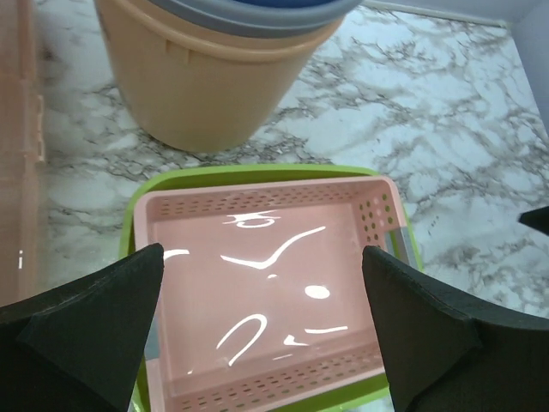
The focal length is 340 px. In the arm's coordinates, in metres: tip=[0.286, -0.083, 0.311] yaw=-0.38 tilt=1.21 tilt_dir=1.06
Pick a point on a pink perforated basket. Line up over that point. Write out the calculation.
Pink perforated basket: at (266, 325)
Spot straight below the gripper: (196, 292)
Error right in the picture ≈ 0.084 m
Error up in the picture ≈ -0.036 m
Picture right, in the arm's axes = (cos(yaw), sin(yaw)) = (cos(-0.38), sin(-0.38)) = (0.929, -0.371)
Picture up, in the arm's axes = (-sin(yaw), cos(yaw)) = (0.371, 0.929)
Move = error right × picture right + error up × picture up = 0.084 × (0.929, -0.371) + (-0.036) × (0.371, 0.929) = (0.065, -0.065) m
New position = tip + move = (0.286, -0.083) + (0.065, -0.065) = (0.351, -0.148) m
Distance to move = √(0.065² + (-0.065)²) = 0.092 m
Lined up before the move (within 0.02 m)? 0.092 ≥ 0.02, so no
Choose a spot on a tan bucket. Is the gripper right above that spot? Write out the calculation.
Tan bucket: at (201, 87)
Spot straight below the gripper: (196, 292)
Error right in the picture ≈ -0.024 m
Error up in the picture ≈ 0.164 m
Picture right, in the arm's axes = (cos(yaw), sin(yaw)) = (cos(-0.38), sin(-0.38)) = (0.929, -0.371)
Picture up, in the arm's axes = (-sin(yaw), cos(yaw)) = (0.371, 0.929)
Move = error right × picture right + error up × picture up = -0.024 × (0.929, -0.371) + 0.164 × (0.371, 0.929) = (0.039, 0.161) m
New position = tip + move = (0.286, -0.083) + (0.039, 0.161) = (0.325, 0.078) m
Distance to move = √(0.039² + 0.161²) = 0.166 m
Lined up (within 0.02 m)? 0.166 ≥ 0.02, so no
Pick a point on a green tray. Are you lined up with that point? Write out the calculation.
Green tray: at (349, 396)
Spot straight below the gripper: (196, 292)
Error right in the picture ≈ 0.163 m
Error up in the picture ≈ -0.109 m
Picture right, in the arm's axes = (cos(yaw), sin(yaw)) = (cos(-0.38), sin(-0.38)) = (0.929, -0.371)
Picture up, in the arm's axes = (-sin(yaw), cos(yaw)) = (0.371, 0.929)
Move = error right × picture right + error up × picture up = 0.163 × (0.929, -0.371) + (-0.109) × (0.371, 0.929) = (0.111, -0.162) m
New position = tip + move = (0.286, -0.083) + (0.111, -0.162) = (0.397, -0.245) m
Distance to move = √(0.111² + (-0.162)²) = 0.196 m
Lined up (within 0.02 m)? 0.196 ≥ 0.02, so no
